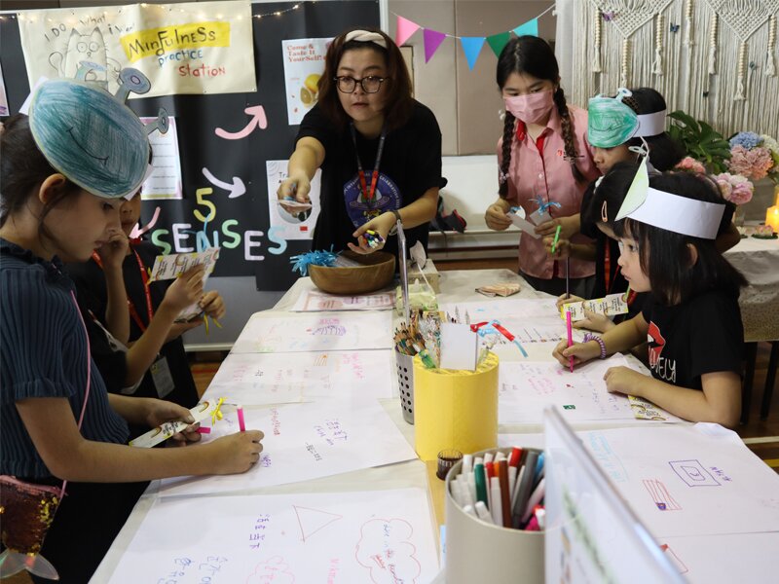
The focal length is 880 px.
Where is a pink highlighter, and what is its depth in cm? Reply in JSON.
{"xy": [570, 339], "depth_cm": 174.7}
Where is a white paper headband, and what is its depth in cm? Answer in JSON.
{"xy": [670, 209], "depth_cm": 163.3}
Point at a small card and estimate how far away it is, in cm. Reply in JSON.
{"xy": [178, 425], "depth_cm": 145.9}
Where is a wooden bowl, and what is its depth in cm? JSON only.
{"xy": [355, 274], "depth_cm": 227.8}
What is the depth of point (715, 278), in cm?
163.5
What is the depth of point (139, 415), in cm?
160.3
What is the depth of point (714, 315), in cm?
160.6
